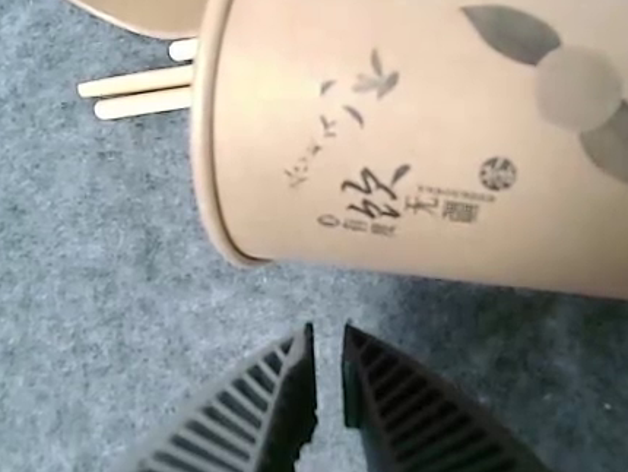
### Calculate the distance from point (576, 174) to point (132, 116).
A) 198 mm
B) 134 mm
B

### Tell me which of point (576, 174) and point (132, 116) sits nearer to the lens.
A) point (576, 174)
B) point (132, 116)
A

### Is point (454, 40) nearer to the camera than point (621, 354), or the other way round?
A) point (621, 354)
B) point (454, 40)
B

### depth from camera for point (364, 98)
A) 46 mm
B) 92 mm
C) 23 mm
B

